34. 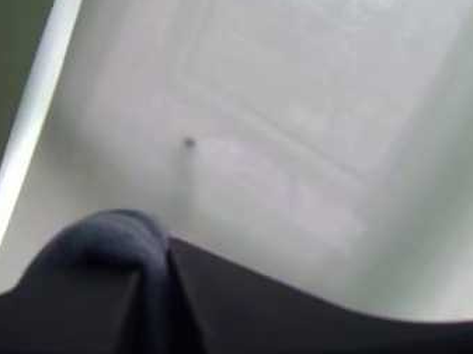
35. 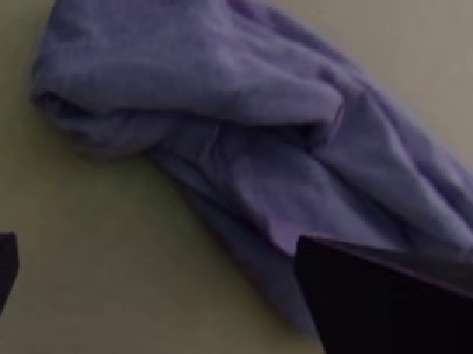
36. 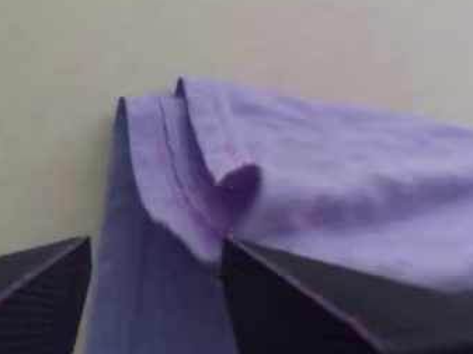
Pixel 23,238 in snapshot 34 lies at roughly 731 mm from the camera.
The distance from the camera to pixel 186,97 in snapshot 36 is 257 mm.
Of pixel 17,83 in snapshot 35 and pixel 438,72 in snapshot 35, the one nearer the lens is pixel 17,83 in snapshot 35.
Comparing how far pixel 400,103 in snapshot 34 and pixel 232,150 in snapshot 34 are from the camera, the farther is pixel 232,150 in snapshot 34.
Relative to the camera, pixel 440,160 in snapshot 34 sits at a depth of 488 mm.
